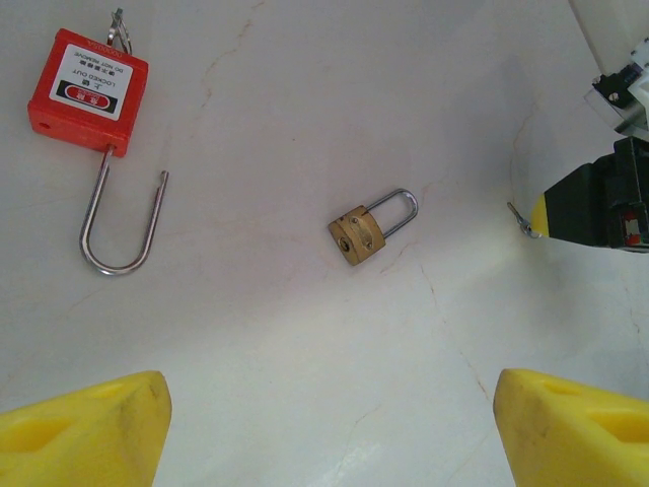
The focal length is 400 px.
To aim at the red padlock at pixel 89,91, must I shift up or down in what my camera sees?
Up.

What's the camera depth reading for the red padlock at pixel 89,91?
6.9 inches.

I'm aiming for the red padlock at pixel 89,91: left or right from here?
Left.

